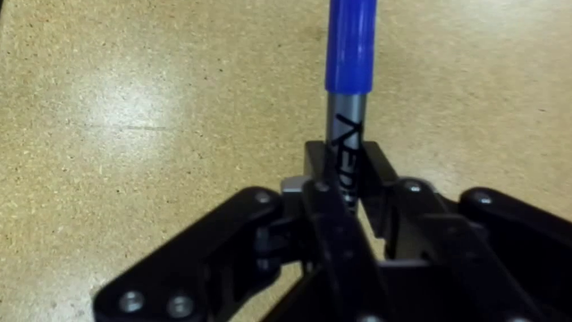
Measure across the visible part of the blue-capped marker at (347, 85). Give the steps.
Physical span ≈ 1.8 cm
Edges: (325, 84), (371, 87)
Apparent span = √((371 - 325)² + (87 - 84)²) = 46 px
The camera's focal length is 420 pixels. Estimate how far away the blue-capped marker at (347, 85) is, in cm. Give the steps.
Depth = focal length · physical span / apparent span = 420 · 1.8 / 46 = 16.4 cm
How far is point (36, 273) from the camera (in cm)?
29.1
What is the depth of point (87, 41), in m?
0.291
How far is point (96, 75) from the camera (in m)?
0.292
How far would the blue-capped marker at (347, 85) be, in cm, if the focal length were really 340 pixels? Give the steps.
Depth = focal length · physical span / apparent span = 340 · 1.8 / 46 = 13.3 cm
